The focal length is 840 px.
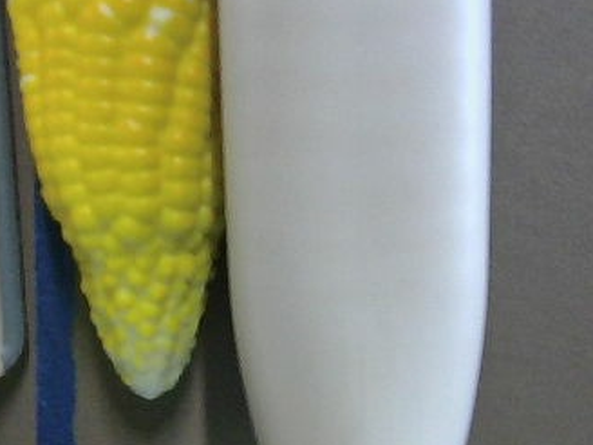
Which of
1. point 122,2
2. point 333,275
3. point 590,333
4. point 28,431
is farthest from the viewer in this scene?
point 28,431

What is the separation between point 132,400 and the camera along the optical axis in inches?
7.50

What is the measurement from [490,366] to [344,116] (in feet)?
0.256

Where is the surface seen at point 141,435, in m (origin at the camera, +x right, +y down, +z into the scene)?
(-0.036, 0.049, 0.190)

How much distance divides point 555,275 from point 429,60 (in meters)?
0.070

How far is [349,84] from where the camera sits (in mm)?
124

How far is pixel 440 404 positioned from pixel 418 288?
0.018 meters

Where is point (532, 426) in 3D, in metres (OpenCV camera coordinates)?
(0.050, 0.043, 0.175)

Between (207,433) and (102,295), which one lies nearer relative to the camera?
(102,295)

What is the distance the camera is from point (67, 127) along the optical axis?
14.9 cm

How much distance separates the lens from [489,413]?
6.97 inches

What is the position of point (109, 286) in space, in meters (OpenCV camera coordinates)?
(-0.035, 0.012, 0.154)

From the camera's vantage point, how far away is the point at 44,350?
0.636 feet

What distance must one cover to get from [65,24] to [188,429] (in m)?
0.093

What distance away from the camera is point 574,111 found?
0.173 metres

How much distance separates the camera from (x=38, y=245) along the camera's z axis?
0.193 m

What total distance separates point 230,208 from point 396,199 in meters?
0.029

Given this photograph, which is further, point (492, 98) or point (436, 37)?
point (492, 98)

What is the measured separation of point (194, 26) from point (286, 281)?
1.95 inches

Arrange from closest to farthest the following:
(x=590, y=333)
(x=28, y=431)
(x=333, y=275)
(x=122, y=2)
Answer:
(x=333, y=275), (x=122, y=2), (x=590, y=333), (x=28, y=431)

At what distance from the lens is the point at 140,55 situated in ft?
0.477

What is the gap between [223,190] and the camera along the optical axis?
15.1 cm

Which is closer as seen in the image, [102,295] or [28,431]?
[102,295]
